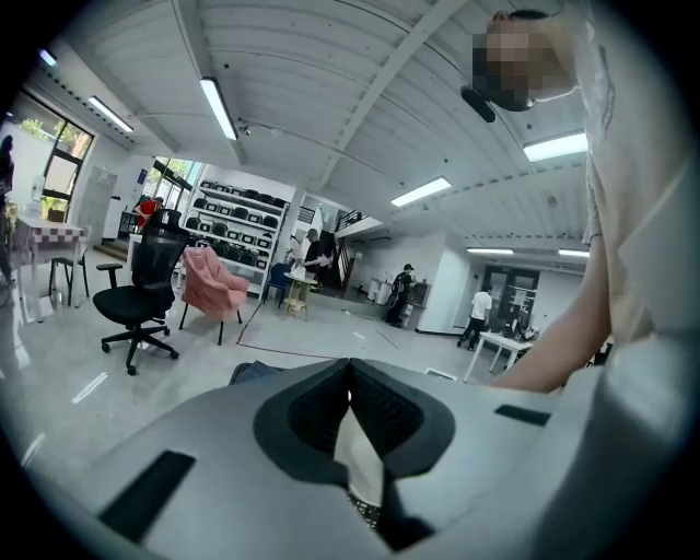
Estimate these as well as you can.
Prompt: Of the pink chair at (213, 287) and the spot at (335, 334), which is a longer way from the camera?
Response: the spot at (335, 334)

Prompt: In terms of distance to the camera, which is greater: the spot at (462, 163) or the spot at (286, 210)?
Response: the spot at (286, 210)

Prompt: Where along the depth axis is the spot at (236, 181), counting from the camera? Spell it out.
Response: four hundred eighty-four centimetres

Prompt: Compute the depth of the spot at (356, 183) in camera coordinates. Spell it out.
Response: three hundred twenty-two centimetres

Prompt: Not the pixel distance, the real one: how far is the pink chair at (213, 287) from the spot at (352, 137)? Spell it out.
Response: two hundred fifty-seven centimetres

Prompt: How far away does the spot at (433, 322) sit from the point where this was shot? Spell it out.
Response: four hundred twenty-seven centimetres

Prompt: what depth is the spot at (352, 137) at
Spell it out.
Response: one hundred ninety-four centimetres

